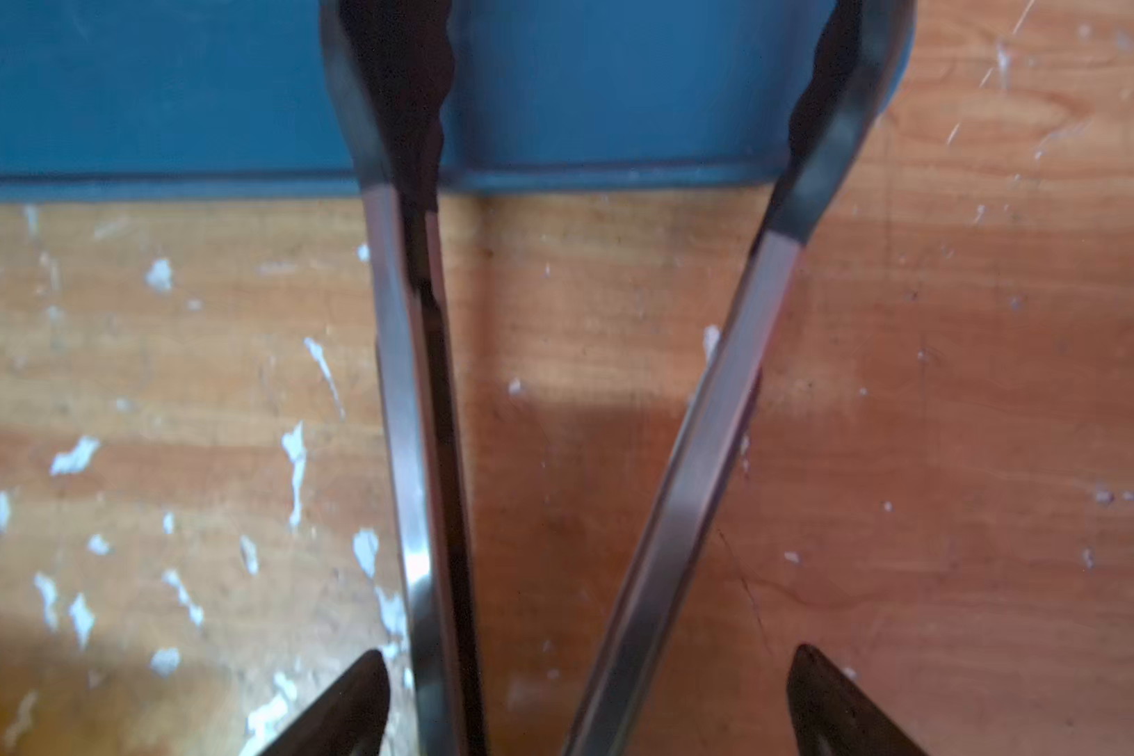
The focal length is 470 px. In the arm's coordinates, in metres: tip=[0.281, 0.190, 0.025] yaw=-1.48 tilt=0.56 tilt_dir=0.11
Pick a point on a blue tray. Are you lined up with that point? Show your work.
Blue tray: at (103, 99)
Where the gripper would land: (595, 646)
Offset right in the picture ≈ -0.119 m
Offset up in the picture ≈ 0.118 m
Picture right, in the arm's axes = (cos(yaw), sin(yaw)) = (cos(-1.48), sin(-1.48)) = (0.091, -0.996)
Picture up, in the arm's axes = (-sin(yaw), cos(yaw)) = (0.996, 0.091)
Move = offset right · picture right + offset up · picture up = -0.119 · (0.091, -0.996) + 0.118 · (0.996, 0.091) = (0.107, 0.129) m
Target = tip + move = (0.281, 0.190) + (0.107, 0.129) = (0.388, 0.319) m
Length of the move = √(0.107² + 0.129²) = 0.168 m
Lined up (within 0.02 m)? 0.168 ≥ 0.02, so no
